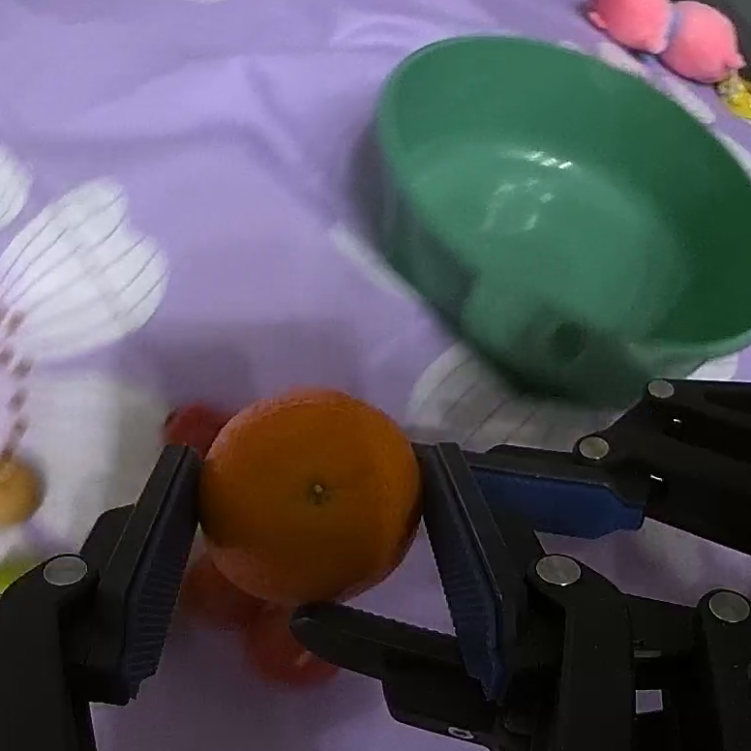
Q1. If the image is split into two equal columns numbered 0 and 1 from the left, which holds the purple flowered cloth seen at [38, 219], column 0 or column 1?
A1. column 0

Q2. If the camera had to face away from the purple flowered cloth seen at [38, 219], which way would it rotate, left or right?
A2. right

